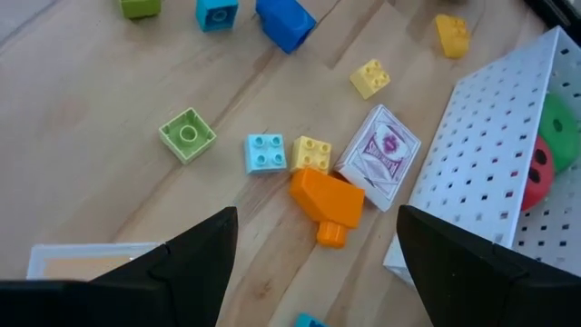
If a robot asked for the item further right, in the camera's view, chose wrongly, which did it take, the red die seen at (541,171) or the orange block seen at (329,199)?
The orange block.
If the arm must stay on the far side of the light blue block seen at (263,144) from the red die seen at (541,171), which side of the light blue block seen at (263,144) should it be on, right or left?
Left.
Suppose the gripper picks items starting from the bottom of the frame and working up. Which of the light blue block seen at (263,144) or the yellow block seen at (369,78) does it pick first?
The light blue block.
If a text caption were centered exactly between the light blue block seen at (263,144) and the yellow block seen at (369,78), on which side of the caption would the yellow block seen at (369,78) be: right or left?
Right.
